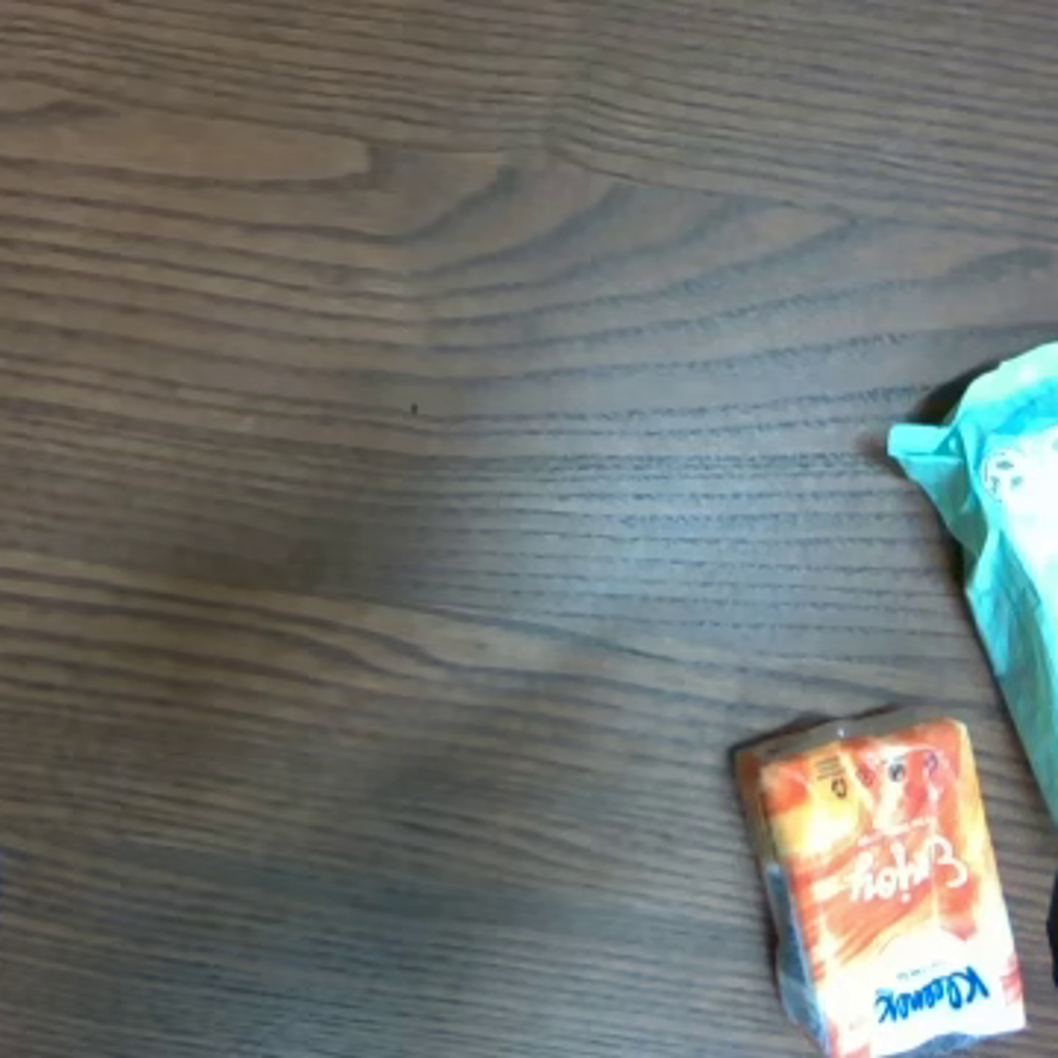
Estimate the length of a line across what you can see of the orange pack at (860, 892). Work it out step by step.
Real size: about 5.2 cm
Edge pixels: (774, 911), (995, 864)
Apparent size = sqrt((995 - 774)^2 + (911 - 864)^2) = 226 px
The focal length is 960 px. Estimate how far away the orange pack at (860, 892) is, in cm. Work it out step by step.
Distance from the camera = focal length * real size / apparent size = 960 * 5.2 / 226 = 22.1 cm
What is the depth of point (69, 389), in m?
0.25
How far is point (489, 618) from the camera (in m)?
0.25
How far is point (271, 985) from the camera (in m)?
0.25
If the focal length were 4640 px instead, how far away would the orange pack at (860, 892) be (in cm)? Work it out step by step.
Distance from the camera = focal length * real size / apparent size = 4640 * 5.2 / 226 = 106.8 cm
